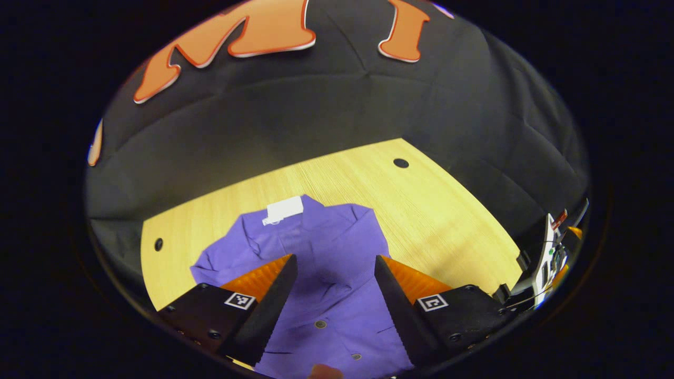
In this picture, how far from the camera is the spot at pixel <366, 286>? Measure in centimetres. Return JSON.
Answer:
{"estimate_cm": 25.2}
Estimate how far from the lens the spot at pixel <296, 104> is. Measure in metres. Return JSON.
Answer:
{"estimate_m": 0.306}
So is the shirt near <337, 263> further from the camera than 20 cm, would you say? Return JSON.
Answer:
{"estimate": true}
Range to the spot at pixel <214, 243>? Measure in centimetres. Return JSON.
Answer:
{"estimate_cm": 31.0}
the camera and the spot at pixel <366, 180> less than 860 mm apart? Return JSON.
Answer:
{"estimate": true}
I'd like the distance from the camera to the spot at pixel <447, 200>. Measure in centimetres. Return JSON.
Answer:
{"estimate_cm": 41.0}
